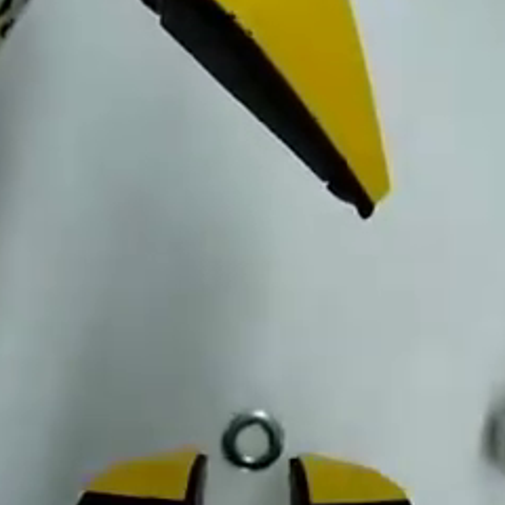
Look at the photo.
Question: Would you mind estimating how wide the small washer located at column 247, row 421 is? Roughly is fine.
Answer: 19 mm

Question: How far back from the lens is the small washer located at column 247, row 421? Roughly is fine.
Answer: 133 mm

